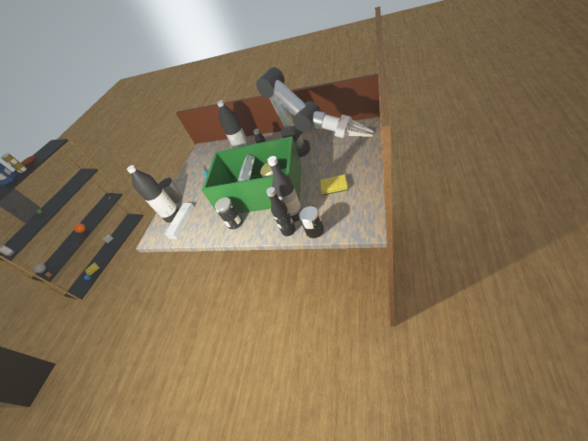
direct distance the jar at (229, 213)–the box at (180, 220)	0.30 meters
viewer distance to the bottle at (285, 189)	1.07 meters
the can at (311, 222) depth	1.05 meters
the surface at (8, 415) distance from lens	1.86 meters
camera range to the surface at (222, 212)	1.18 meters
the jar at (229, 213) camera depth	1.19 meters
direct distance the bottle at (285, 189)–the surface at (243, 196)	0.25 meters
